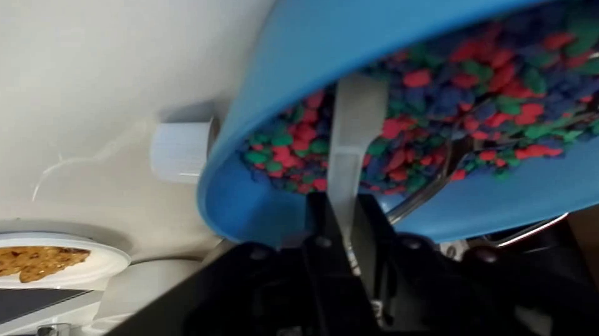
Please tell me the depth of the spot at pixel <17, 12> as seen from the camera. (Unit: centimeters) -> Around 15.0 cm.
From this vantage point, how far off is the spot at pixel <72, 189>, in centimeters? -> Around 27.6 cm.
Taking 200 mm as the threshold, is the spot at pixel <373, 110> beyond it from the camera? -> No.
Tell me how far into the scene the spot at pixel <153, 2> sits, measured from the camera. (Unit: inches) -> Around 6.2 in.
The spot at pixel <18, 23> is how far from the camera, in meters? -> Around 0.155 m.
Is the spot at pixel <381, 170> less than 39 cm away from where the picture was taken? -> Yes.
